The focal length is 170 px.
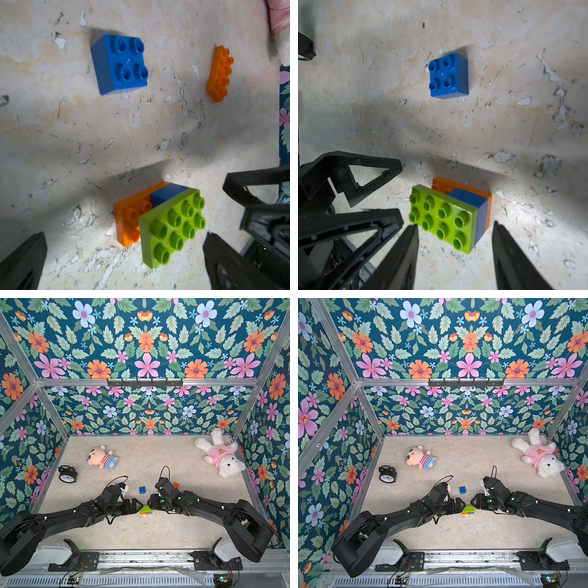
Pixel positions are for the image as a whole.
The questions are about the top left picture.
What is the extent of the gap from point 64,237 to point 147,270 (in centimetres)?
9.6

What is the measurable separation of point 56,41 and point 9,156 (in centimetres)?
7.0

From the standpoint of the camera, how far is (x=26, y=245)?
0.230 feet

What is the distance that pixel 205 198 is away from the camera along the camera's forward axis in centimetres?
23.8

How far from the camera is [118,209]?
12.9 centimetres

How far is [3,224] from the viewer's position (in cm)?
8.2

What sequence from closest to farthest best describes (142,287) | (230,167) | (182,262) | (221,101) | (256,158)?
(142,287) < (182,262) < (221,101) < (230,167) < (256,158)

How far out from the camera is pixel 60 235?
10.3cm

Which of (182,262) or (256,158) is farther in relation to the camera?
(256,158)

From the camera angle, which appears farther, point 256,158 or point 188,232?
point 256,158

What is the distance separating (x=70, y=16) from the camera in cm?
10.5

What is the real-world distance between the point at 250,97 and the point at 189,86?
0.220 m

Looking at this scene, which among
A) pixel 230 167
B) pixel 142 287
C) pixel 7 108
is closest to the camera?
pixel 7 108

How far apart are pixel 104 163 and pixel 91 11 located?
4.02 inches

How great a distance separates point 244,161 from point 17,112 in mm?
375

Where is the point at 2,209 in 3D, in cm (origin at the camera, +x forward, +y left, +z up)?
(8.2, 7.6, -3.2)

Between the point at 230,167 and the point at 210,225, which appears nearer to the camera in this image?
the point at 210,225

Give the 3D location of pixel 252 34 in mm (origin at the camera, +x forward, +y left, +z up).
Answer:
(358, -210, 204)

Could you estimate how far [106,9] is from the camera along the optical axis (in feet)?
0.404

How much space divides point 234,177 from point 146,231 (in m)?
0.081

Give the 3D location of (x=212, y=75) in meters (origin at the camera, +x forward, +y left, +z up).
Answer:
(0.233, -0.087, 0.086)

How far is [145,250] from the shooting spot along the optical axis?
10.7 centimetres

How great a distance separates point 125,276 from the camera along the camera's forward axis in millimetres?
142
